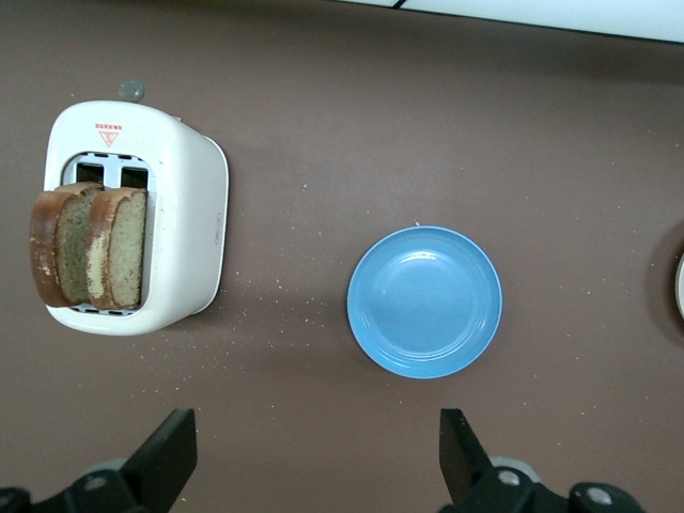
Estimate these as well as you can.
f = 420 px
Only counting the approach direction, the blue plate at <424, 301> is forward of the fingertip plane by 15.1 inches.
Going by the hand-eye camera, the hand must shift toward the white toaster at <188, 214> up.
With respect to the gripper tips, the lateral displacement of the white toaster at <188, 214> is 5.7 inches left.
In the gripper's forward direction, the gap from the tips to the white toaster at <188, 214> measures 9.8 inches.
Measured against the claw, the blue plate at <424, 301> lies right.
